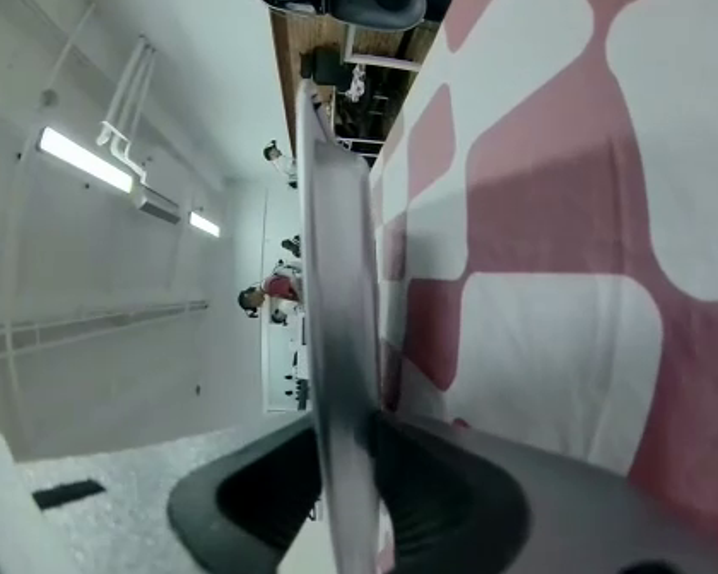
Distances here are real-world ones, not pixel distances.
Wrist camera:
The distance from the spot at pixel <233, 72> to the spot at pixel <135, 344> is 12.5 feet.
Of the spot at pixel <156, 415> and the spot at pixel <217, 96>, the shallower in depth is the spot at pixel <217, 96>.
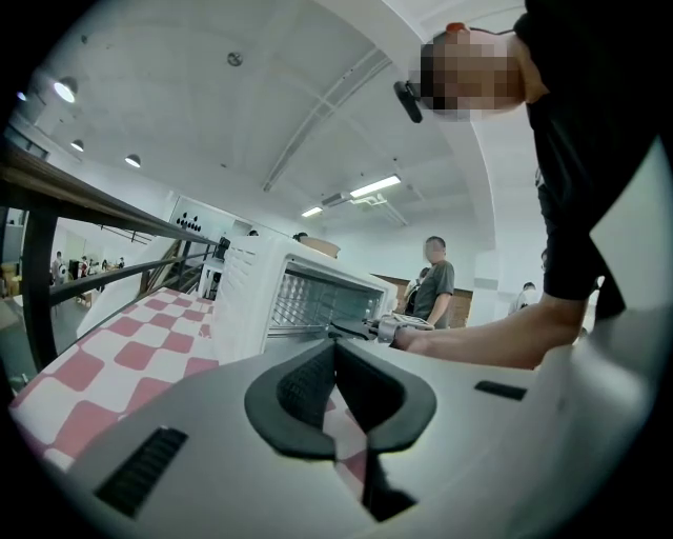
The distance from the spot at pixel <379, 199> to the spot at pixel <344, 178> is 4.0 feet.
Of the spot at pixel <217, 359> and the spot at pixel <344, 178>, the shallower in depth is the spot at pixel <217, 359>.
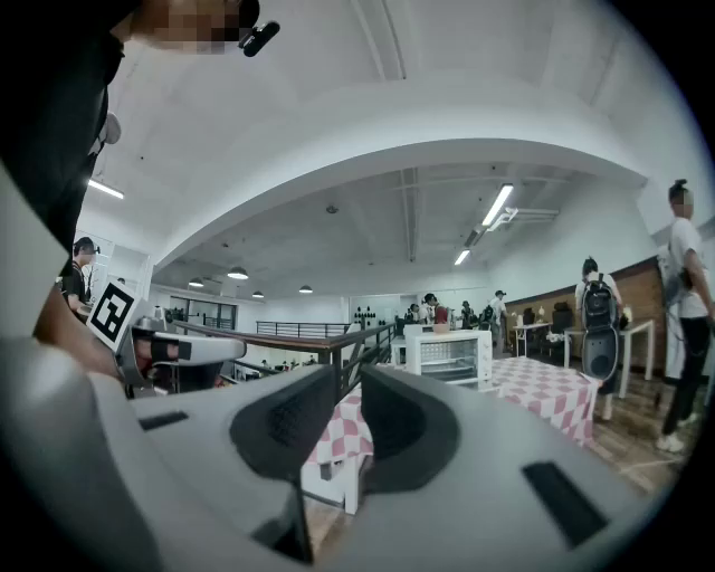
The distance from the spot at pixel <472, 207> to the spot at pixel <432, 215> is 3.0 feet.
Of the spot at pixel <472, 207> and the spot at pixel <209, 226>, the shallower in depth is the spot at pixel <209, 226>.
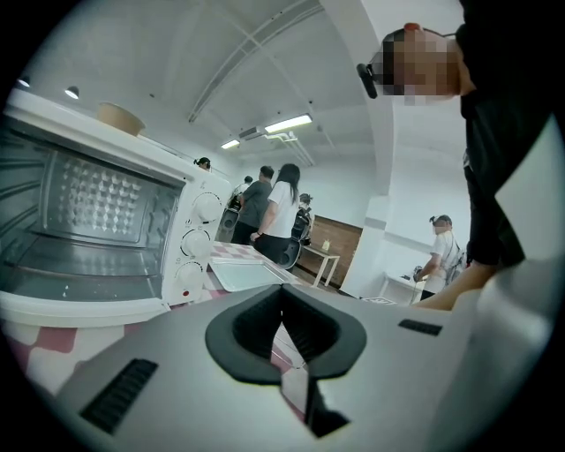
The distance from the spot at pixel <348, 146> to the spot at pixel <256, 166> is 11.2 feet.
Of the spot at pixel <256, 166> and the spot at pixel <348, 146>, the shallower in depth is the spot at pixel <348, 146>.
